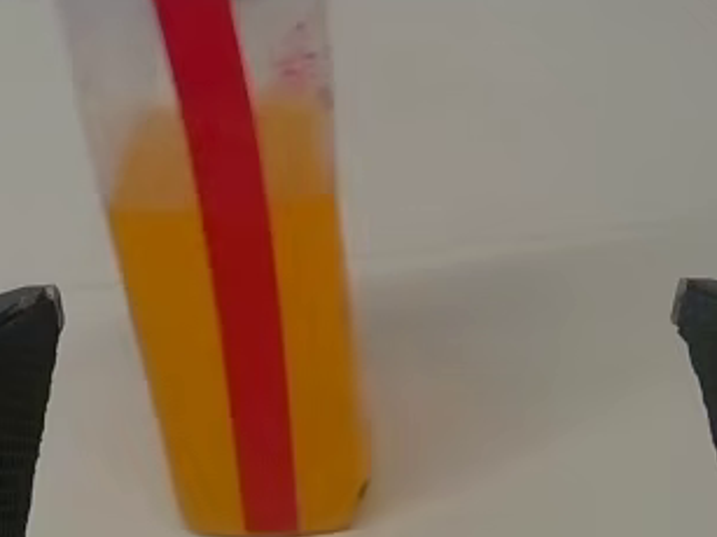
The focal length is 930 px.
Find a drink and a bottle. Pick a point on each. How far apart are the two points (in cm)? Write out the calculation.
Drink: at (239, 325), depth ≈ 17.0 cm
Bottle: at (216, 141), depth ≈ 15.2 cm
Difference across the image ≈ 3.2 cm
Depth difference = 17.0 - 15.2 = 1.8 cm
Straight-line distance = √(difference across the image² + depth difference²) = √(3.2² + 1.8²) = 3.7 cm
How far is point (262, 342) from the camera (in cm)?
17.2
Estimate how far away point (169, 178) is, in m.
0.156
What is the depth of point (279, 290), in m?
0.167
